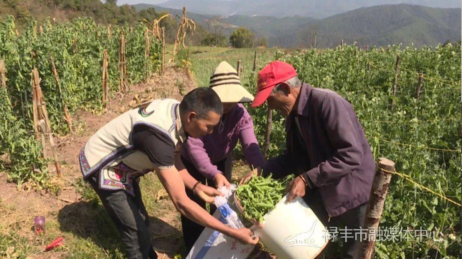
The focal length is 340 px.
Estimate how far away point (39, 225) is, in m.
3.269
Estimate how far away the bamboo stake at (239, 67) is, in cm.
609.8
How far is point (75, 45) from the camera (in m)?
6.957
